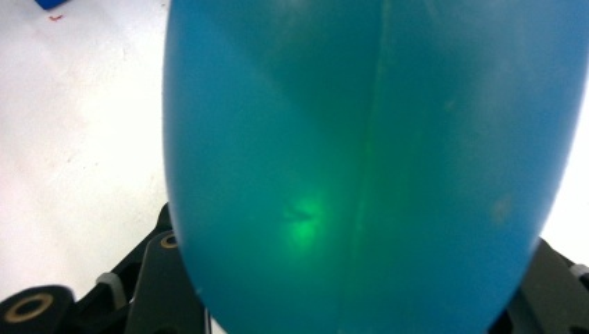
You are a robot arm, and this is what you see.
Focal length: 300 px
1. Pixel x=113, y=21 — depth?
Its depth is about 26 cm.
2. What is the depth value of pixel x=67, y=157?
Approximately 21 cm.
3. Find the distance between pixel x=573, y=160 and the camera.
20 cm.
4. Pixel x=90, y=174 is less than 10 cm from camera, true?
no
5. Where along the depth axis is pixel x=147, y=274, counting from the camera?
It's 7 cm away.
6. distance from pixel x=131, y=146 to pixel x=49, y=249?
~8 cm
